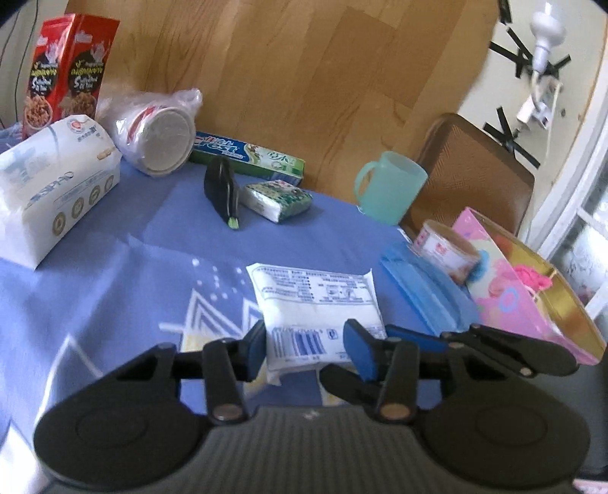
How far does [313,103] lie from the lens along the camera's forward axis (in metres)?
0.40

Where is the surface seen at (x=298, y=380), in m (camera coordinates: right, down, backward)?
(-0.008, 0.070, -0.154)

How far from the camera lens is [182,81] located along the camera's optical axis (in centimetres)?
34.8

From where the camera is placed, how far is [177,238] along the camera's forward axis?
0.21 m

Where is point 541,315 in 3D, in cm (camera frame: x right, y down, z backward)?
(22.0, 5.3, -20.1)

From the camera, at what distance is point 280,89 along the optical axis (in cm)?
38.3

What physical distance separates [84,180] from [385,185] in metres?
0.37

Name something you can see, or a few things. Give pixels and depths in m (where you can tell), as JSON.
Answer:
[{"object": "toothpaste box", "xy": [247, 155], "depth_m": 0.377}, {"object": "small green-white tissue pack", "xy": [277, 200], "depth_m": 0.288}, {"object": "large white tissue pack", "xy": [53, 189]}, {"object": "pink gift bag", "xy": [532, 296]}, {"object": "red snack box", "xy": [64, 72]}, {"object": "chair", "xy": [467, 178], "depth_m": 0.478}]

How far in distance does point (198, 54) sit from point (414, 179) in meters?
0.39

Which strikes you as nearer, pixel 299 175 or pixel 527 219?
pixel 299 175

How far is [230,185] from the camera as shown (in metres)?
0.25

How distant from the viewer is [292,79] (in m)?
0.38

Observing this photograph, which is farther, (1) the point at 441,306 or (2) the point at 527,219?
(2) the point at 527,219

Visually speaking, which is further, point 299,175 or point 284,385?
point 299,175

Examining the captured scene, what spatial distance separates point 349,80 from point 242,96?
17.1cm

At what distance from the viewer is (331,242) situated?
304 mm

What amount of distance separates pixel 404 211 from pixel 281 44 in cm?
32.9

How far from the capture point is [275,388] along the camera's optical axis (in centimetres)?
14.4
